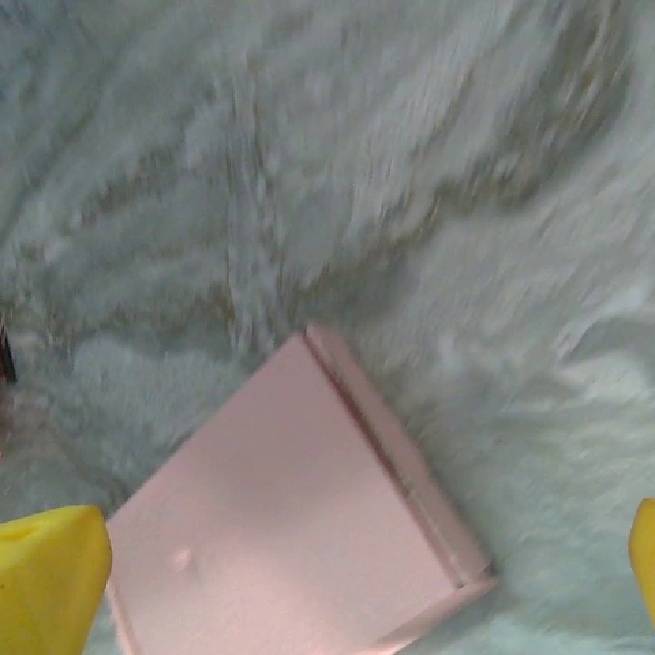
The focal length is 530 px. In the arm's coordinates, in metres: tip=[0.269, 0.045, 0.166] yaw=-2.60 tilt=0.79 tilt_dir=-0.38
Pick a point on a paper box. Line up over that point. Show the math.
Paper box: at (295, 532)
Going straight down, the gripper lands at: (562, 458)
Error right in the picture ≈ -0.113 m
Error up in the picture ≈ -0.033 m
Picture right, in the arm's axes = (cos(yaw), sin(yaw)) = (cos(-2.60), sin(-2.60)) = (-0.857, -0.516)
Picture up, in the arm's axes = (-sin(yaw), cos(yaw)) = (0.516, -0.857)
Move = error right × picture right + error up × picture up = -0.113 × (-0.857, -0.516) + (-0.033) × (0.516, -0.857) = (0.080, 0.087) m
Target = tip + move = (0.269, 0.045) + (0.080, 0.087) = (0.349, 0.132) m
Distance to move = √(0.080² + 0.087²) = 0.118 m
Lined up before the move (within 0.02 m)? 0.118 ≥ 0.02, so no
